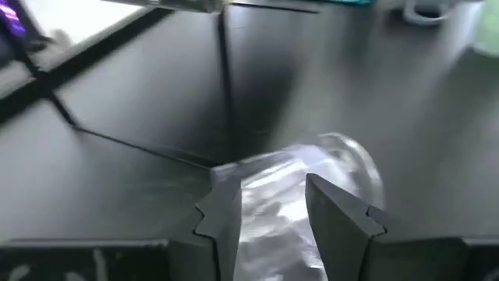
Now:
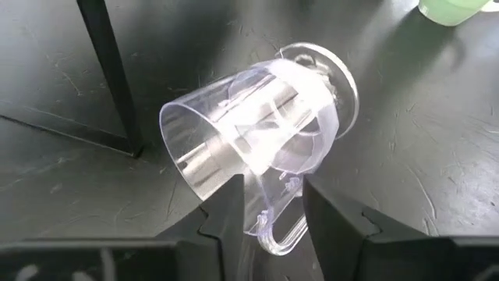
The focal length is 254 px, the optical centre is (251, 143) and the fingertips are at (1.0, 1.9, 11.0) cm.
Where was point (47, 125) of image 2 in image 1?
[179, 157]
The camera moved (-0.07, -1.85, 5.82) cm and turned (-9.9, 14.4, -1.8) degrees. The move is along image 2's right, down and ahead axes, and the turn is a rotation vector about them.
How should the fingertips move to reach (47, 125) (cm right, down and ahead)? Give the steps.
In image 1: (179, 157)
Lens distortion: small
With the camera's turn undone = (179, 157) rotated by (9.9, -14.4, 1.8) degrees = (102, 108)
Disparity in x = 102 - 47 = 55 px
Pixels from centre = 102 - 251 = -149 px
Depth = (focal length · move right - pixels from centre · move ahead) / disparity = (254 · (-0.07) - (-149) · 5.82) / 55 = (-17.78 - (-867.18)) / 55 = 849.4 / 55 = 15.4 cm
Right of the camera ≈ -12.6 cm
Down from the camera ≈ -1.1 cm
Offset = (right, down, depth) - fingertips = (-12.6, -1.1, 15.4) - (1.0, 1.9, 11.0) = (-13.6, -3.0, 4.4) cm
Between the fingers? no
